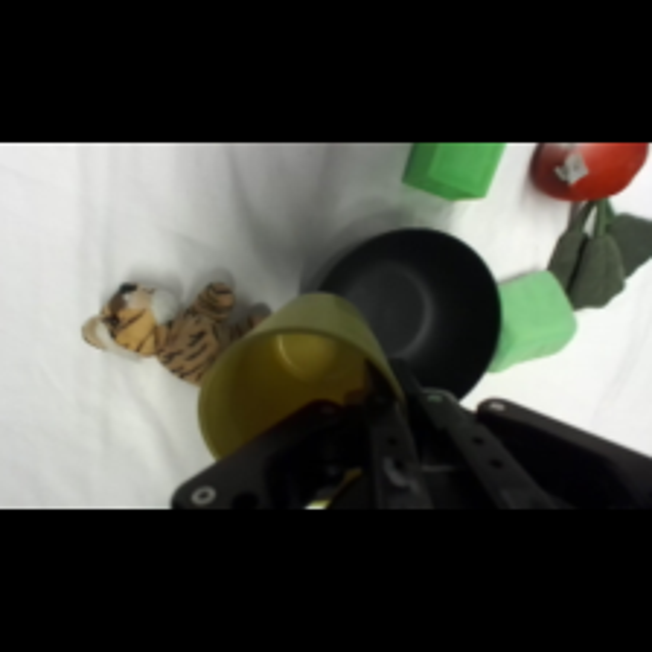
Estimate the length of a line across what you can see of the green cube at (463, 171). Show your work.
Actual span: about 7.3 cm
Opposite edges: (406, 171), (496, 171)
Apparent span = 496 - 406 = 90 px
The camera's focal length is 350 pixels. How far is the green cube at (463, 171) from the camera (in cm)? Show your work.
Depth = focal length * actual span / apparent span = 350 * 7.3 / 90 = 28.4 cm
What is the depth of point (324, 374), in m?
0.203
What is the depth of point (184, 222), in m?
0.307
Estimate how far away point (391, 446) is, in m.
0.087
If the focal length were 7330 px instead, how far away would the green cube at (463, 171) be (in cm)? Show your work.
Depth = focal length * actual span / apparent span = 7330 * 7.3 / 90 = 594.5 cm
